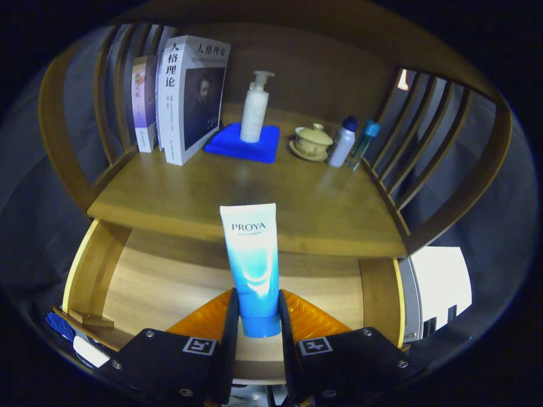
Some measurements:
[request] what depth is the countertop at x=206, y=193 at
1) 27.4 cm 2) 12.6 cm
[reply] 1
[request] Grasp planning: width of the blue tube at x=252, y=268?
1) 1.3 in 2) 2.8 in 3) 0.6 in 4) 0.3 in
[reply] 1
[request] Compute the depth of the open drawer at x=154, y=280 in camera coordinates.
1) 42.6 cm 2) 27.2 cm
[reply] 2
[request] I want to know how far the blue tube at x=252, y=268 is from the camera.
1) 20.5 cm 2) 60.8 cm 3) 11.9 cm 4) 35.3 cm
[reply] 3
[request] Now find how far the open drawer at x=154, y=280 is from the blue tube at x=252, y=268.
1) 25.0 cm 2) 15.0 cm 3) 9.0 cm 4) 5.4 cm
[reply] 1
